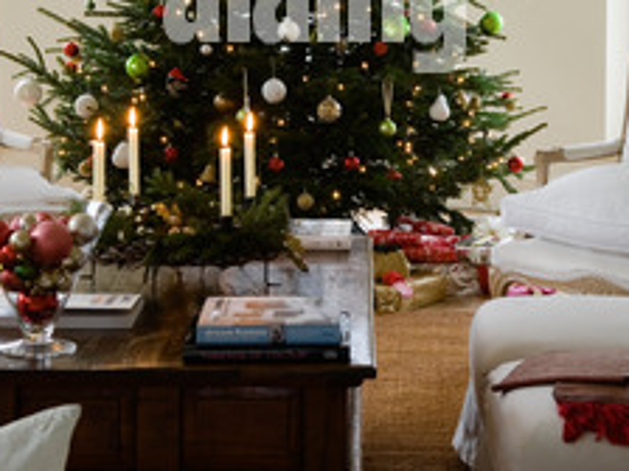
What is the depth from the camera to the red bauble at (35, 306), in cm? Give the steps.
Opposite edges: (14, 306), (60, 306)
Physical span across the line of sight ≈ 9.0 cm
Span in pixels = 60 - 14 = 46 px
Focal length ≈ 1650 px
Depth = focal length · physical span / span in pixels = 1650 · 9.0 / 46 = 322.8 cm
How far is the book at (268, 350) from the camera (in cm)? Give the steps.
Opposite edges: (185, 347), (349, 351)
Physical span across the line of sight ≈ 32.0 cm
Span in pixels = √((349 - 185)² + (351 - 347)²) = 164 px
Depth = focal length · physical span / span in pixels = 1650 · 32.0 / 164 = 322.0 cm
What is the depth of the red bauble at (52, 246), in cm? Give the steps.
Opposite edges: (51, 217), (51, 269)
Physical span across the line of sight ≈ 10.3 cm
Span in pixels = 269 - 217 = 52 px
Depth = focal length · physical span / span in pixels = 1650 · 10.3 / 52 = 326.8 cm
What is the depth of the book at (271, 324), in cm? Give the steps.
Opposite edges: (196, 321), (347, 321)
Physical span across the line of sight ≈ 30.0 cm
Span in pixels = 347 - 196 = 151 px
Depth = focal length · physical span / span in pixels = 1650 · 30.0 / 151 = 327.8 cm
